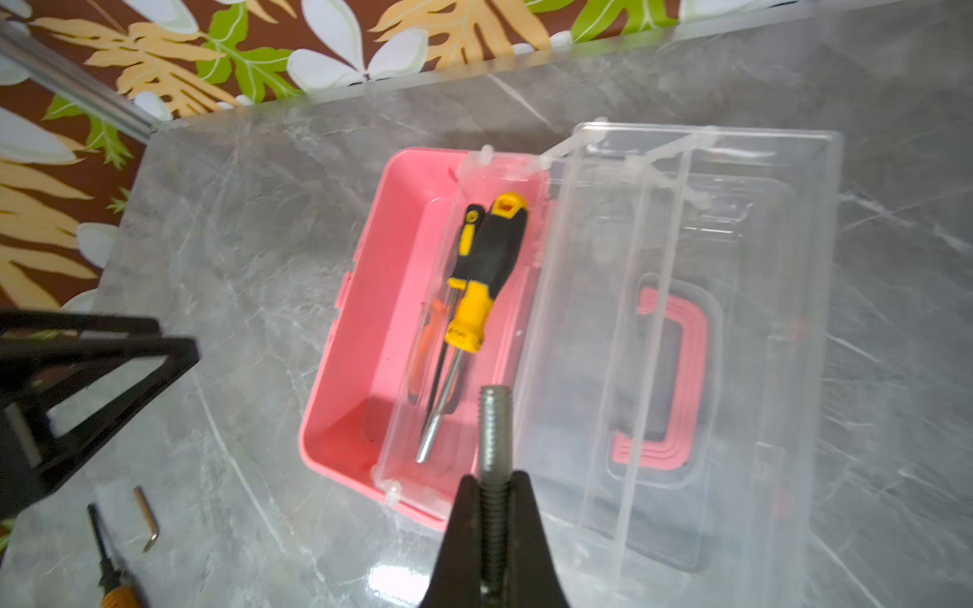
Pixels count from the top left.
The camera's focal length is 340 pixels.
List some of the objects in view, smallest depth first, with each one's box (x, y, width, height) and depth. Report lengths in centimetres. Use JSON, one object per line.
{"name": "yellow black screwdriver", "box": [416, 193, 112, 271], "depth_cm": 23.0}
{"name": "yellow black screwdriver", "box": [408, 204, 78, 223], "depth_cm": 25.7}
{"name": "pink plastic toolbox", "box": [300, 148, 249, 381], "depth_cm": 33.8}

